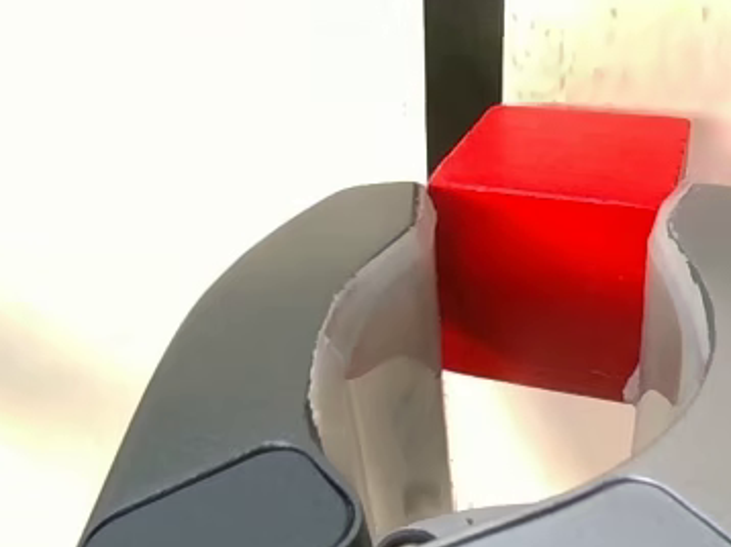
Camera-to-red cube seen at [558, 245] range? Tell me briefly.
Close to 0.116 m.
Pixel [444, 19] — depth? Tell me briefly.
Approximately 0.177 m.
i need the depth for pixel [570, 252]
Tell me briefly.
0.116 m or so.
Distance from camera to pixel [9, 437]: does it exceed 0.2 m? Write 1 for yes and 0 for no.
1
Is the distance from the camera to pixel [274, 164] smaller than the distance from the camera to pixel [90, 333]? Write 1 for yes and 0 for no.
1
